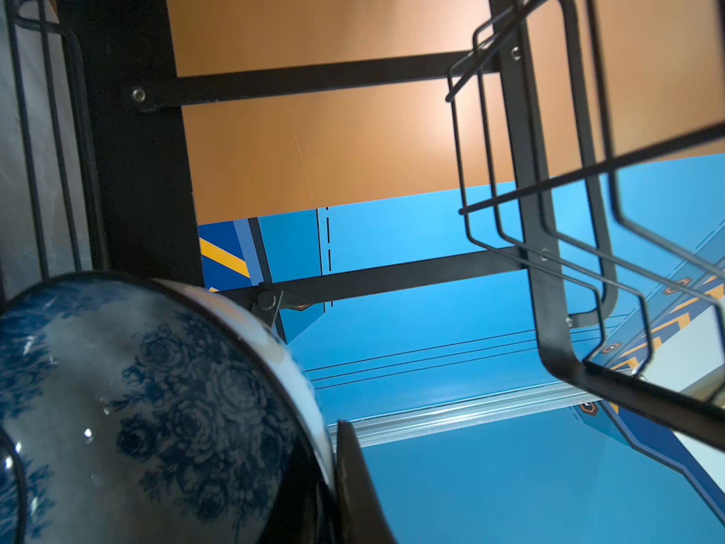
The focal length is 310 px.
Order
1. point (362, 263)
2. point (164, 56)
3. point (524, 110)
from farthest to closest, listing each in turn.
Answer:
1. point (362, 263)
2. point (524, 110)
3. point (164, 56)

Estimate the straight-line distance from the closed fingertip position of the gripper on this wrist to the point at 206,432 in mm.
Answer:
57

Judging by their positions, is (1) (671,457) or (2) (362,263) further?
(1) (671,457)

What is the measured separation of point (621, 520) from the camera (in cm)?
70.0

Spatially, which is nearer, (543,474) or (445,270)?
(445,270)

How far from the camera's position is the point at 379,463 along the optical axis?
2.374ft

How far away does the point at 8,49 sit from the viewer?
0.362 feet

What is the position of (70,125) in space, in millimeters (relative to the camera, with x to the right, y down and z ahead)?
(-134, -63, 123)

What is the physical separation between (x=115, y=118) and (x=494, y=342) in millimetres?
651

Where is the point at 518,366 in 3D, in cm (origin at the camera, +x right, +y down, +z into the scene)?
(34.1, 19.7, 73.2)

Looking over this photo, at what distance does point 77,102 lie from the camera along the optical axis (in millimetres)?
122

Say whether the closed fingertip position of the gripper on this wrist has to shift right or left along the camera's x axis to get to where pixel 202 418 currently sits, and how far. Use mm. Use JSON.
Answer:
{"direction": "left", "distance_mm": 52}

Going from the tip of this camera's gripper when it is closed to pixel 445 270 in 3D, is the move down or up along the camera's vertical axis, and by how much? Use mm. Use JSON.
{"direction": "up", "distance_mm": 49}

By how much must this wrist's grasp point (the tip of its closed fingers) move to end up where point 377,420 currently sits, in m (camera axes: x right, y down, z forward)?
(0.043, 0.285, 0.654)

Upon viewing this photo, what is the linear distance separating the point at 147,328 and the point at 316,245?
0.866 feet

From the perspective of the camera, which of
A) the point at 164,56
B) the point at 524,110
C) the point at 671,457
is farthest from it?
the point at 671,457

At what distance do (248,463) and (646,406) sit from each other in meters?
0.155

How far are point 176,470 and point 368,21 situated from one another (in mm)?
285

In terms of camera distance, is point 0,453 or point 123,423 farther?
point 123,423

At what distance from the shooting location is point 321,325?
0.470 metres

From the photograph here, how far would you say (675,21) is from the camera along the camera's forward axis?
291 mm

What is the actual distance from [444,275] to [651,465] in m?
0.945

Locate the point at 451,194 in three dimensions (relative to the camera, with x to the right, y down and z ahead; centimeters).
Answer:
(9.9, -8.3, 36.3)

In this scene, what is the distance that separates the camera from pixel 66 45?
121 mm

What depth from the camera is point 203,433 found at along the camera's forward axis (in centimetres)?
11.8

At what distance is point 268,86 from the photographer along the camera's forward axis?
13.7cm

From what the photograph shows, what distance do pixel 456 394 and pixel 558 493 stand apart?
0.856 ft
